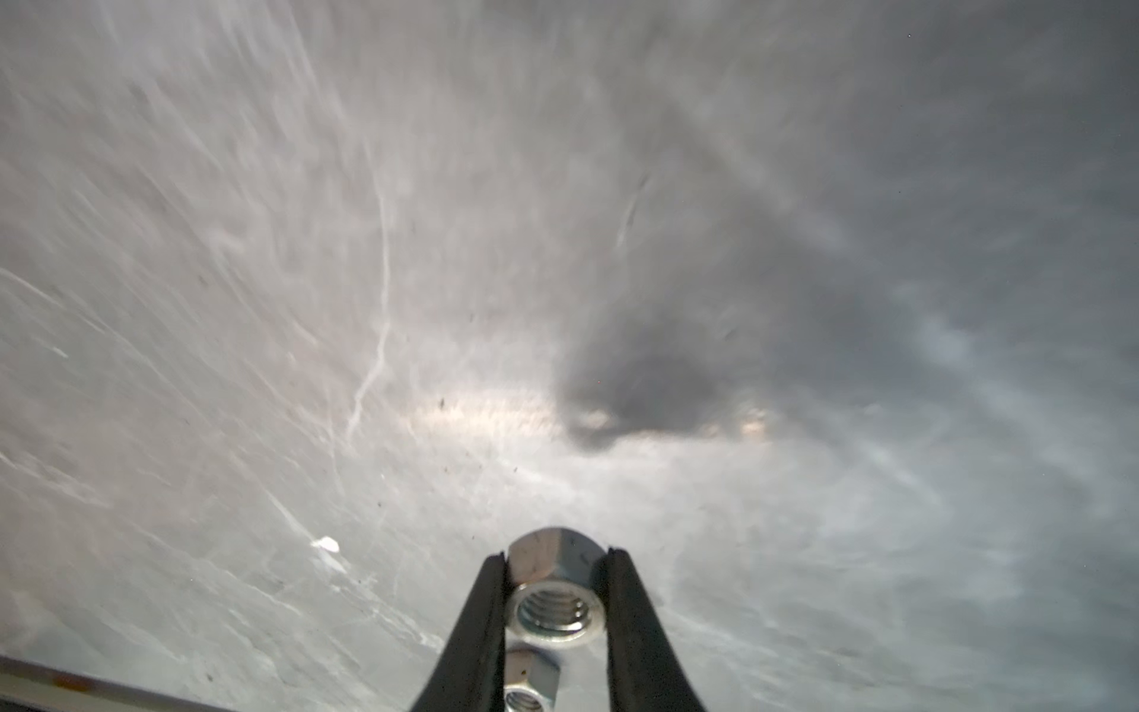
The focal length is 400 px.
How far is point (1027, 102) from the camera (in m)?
0.081
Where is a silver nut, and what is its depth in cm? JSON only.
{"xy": [555, 612], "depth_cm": 9.5}
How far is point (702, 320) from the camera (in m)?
0.108
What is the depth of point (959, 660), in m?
0.126
